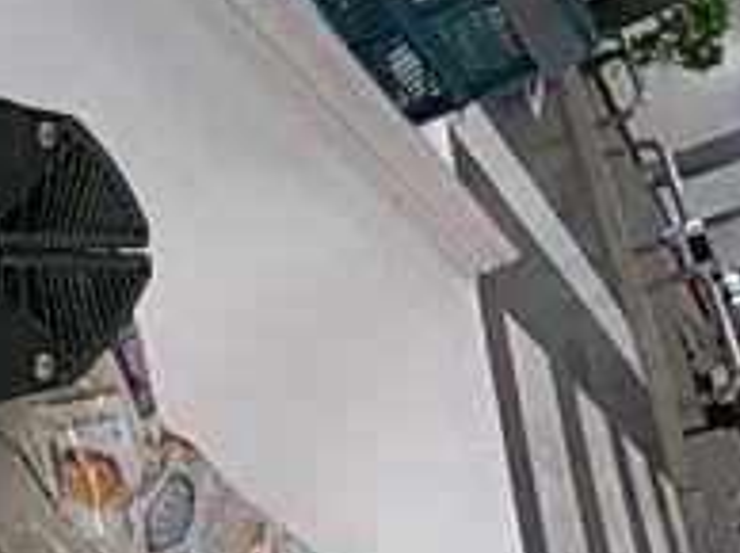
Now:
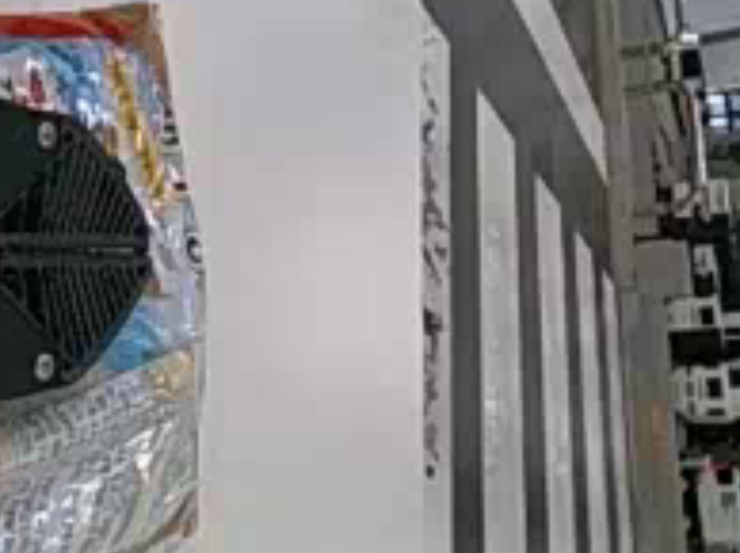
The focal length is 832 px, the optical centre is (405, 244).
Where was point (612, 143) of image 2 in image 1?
[640, 338]
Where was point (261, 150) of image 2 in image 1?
[386, 485]
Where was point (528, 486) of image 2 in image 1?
out of view
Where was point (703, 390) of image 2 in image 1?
out of view
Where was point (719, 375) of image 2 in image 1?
out of view
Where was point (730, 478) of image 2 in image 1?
out of view
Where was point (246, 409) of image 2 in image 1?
out of view
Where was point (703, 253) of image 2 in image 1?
out of view
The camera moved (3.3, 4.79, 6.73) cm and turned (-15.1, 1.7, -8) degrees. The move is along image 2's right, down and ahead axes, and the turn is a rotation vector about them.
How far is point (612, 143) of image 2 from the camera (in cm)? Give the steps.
Same point in image 1: (640, 338)
Lens distortion: small
Without the rotation = (640, 338) rotated by (15.1, -1.7, 8) degrees = (614, 148)
Parallax in y = 148 − 143 = 5 px, too small to triangulate
Estimated depth ≈ 670.7 cm
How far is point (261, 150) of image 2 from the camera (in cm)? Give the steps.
Same point in image 1: (386, 485)
Lens distortion: small
Without the rotation = (386, 485) rotated by (15.1, -1.7, 8) degrees = (345, 254)
Parallax in y = 254 − 150 = 104 px
Pixels from centre = 254 − 244 = 10 px
Depth = (focal length × move down − pixels from centre × move ahead) ÷ parallax = (832 × 4.79 − 10 × 6.73) ÷ 104 = (3985.28 − 67.3) ÷ 104 = 3917.98 ÷ 104 = 37.7 cm
